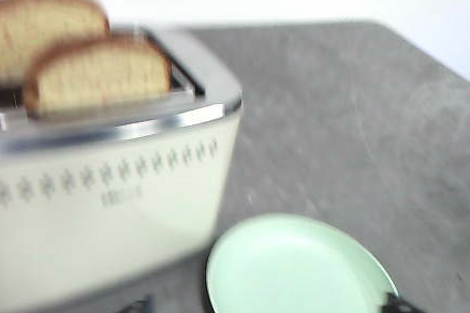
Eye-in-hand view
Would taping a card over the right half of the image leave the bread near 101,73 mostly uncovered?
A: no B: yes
B
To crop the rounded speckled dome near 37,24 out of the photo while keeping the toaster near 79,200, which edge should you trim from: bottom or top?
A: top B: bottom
A
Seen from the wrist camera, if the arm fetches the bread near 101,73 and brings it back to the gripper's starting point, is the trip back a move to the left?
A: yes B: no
B
